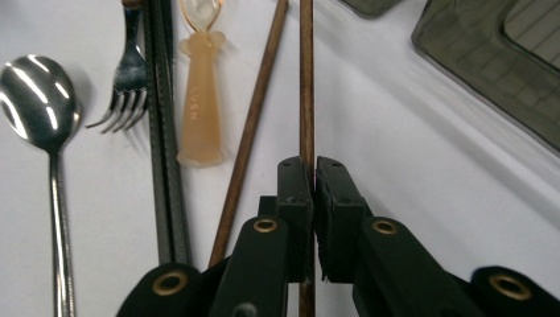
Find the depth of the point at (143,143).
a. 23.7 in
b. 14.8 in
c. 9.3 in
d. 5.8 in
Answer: d
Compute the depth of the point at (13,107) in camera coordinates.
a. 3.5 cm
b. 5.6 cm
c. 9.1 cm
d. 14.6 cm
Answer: d
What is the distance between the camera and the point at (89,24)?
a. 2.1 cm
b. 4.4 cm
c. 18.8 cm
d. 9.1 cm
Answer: c
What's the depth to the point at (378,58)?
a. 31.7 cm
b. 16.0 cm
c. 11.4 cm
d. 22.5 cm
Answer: b
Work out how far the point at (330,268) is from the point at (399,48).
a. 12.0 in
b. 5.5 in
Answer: b
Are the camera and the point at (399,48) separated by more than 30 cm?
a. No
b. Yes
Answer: a
